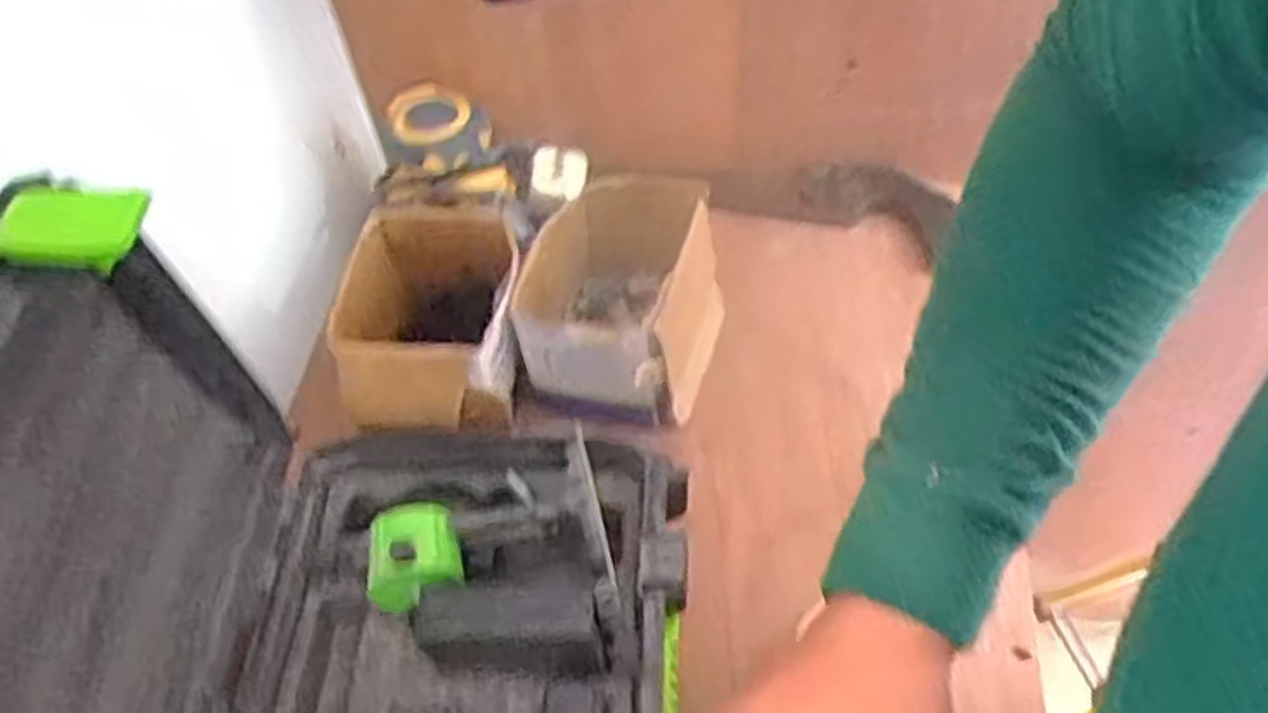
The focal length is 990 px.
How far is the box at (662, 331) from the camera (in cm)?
68.5
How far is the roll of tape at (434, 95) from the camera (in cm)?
70.7
